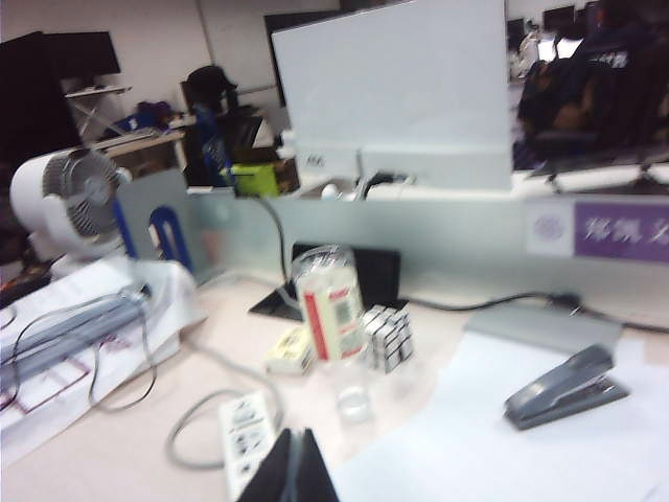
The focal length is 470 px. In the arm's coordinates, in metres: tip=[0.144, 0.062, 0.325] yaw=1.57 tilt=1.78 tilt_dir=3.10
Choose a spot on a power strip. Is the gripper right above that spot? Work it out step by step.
Power strip: pixel (246, 440)
Spot straight below the gripper: below the picture
Offset right in the picture: about -0.138 m
Offset up in the picture: about 0.318 m
Picture right, in the arm's axes = (cos(yaw), sin(yaw)) = (cos(1.57), sin(1.57)) = (0.001, 1.000)
Picture up, in the arm's axes = (-sin(yaw), cos(yaw)) = (-1.000, 0.001)
Move = offset right * picture right + offset up * picture up = -0.138 * (0.001, 1.000) + 0.318 * (-1.000, 0.001) = (-0.318, -0.138) m
Goal = tip + move = (0.144, 0.062) + (-0.318, -0.138) = (-0.174, -0.076) m
Length of the move = sqrt((-0.318)^2 + (-0.138)^2) = 0.347 m
Lined up (within 0.02 m)? 0.347 >= 0.02, so no
